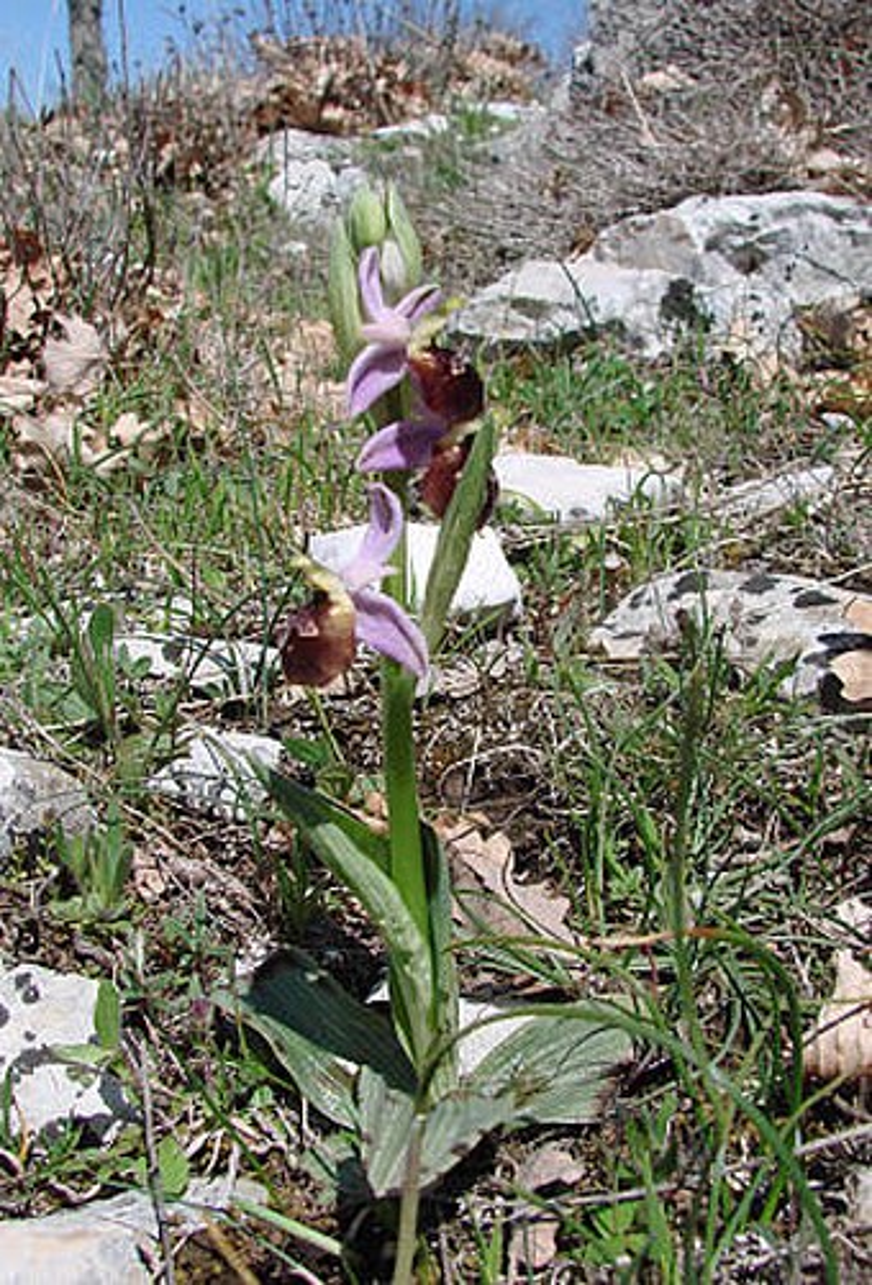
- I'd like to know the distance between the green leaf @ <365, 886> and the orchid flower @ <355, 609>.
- From the green leaf @ <365, 886> to the orchid flower @ <355, 609> it is 5.4 cm.
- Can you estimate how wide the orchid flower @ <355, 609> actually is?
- To fit around the orchid flower @ <355, 609>, the fingers should spread 2.4 cm.
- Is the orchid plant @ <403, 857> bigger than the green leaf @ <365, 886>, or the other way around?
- Of the two objects, the orchid plant @ <403, 857> and the green leaf @ <365, 886>, the larger is the orchid plant.
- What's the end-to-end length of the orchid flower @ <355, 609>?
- The span of the orchid flower @ <355, 609> along its longest direction is 3.6 cm.
